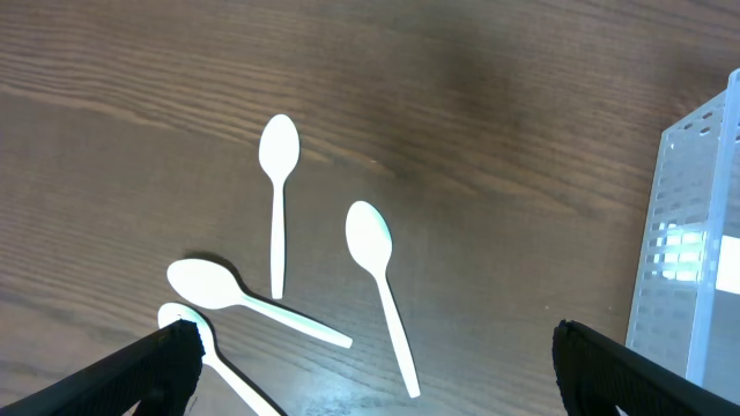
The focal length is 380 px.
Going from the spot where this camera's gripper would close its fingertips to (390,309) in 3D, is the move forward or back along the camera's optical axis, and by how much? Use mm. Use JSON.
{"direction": "forward", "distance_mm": 224}

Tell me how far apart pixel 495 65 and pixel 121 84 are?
1.200ft

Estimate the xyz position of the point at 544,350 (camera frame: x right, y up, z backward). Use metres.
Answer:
(0.140, -0.117, -0.306)

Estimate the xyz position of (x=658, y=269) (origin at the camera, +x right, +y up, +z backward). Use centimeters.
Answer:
(21.6, -4.6, -28.1)

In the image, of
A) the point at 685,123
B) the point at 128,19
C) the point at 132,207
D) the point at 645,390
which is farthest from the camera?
the point at 128,19

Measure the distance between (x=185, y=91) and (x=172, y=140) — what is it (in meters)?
0.050

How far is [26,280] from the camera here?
0.343 meters

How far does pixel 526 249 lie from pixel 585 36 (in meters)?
0.210

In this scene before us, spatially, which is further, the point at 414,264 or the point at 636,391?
the point at 414,264

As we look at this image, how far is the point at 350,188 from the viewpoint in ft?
1.111

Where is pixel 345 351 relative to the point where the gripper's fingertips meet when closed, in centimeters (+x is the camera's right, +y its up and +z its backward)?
(-2.3, -8.7, -22.1)

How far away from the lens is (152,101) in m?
0.366

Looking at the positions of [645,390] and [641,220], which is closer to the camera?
[645,390]

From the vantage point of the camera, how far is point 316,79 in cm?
35.9

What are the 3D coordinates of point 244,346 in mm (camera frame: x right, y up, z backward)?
(-110, -118, -322)

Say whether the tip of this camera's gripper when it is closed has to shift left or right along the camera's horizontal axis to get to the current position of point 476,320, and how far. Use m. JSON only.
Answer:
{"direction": "right", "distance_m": 0.088}

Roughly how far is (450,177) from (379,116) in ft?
0.283

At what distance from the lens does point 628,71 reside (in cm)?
34.1

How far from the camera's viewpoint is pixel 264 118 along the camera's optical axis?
355mm

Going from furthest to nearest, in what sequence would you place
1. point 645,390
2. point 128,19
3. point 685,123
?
point 128,19 > point 685,123 > point 645,390

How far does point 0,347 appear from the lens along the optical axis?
0.334 metres

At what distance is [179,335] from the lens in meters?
0.086

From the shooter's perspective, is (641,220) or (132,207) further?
(132,207)

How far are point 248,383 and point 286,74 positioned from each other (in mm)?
282

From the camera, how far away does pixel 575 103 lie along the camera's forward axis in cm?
33.9

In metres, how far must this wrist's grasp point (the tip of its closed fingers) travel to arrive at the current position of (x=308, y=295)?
0.240

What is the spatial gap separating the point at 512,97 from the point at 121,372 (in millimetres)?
352
